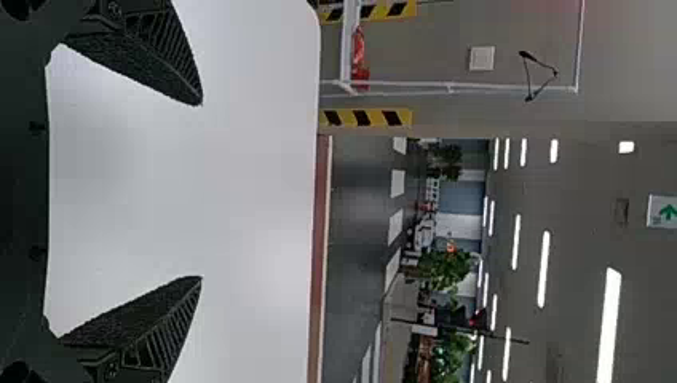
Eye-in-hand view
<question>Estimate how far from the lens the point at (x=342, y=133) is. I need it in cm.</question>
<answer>That's 268.5cm.</answer>
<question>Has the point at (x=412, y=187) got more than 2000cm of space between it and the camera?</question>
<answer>no</answer>
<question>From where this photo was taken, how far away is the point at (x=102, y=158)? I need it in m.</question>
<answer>It's about 0.249m away.</answer>
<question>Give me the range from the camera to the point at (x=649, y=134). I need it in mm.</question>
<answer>I'd estimate 2000mm.</answer>
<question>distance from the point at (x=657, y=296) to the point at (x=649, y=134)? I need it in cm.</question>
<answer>That's roughly 160.5cm.</answer>
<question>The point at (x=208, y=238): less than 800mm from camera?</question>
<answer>yes</answer>
